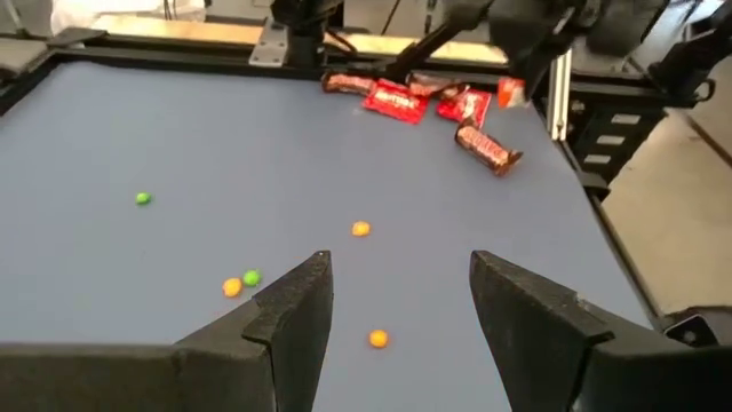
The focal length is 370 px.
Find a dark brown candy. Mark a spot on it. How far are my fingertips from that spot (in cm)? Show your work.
Where the fingertips would meet: at (403, 274), depth ~ 11.0 cm
Dark brown candy: at (499, 158), depth ~ 44.9 cm
Ahead = object depth - fingertip depth = 44.9 - 11.0 = 33.9 cm
Right of the fingertips ~ 14.8 cm
Down from the fingertips ~ -8.1 cm
Total distance = sqrt(ahead**2 + right**2 + down**2) = sqrt(33.9**2 + 14.8**2 + (-8.1)**2) = 37.9 cm
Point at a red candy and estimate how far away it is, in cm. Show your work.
Pixel: (390, 101)
Opposite edges: (371, 92), (425, 110)
Apparent span = sqrt((425 - 371)**2 + (110 - 92)**2) = 57 px
Real span ~ 8.2 cm
Distance = focal length * real span / apparent span = 370 * 8.2 / 57 = 53.2 cm
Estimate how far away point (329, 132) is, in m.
0.49
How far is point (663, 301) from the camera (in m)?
1.34
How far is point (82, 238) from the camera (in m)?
0.35
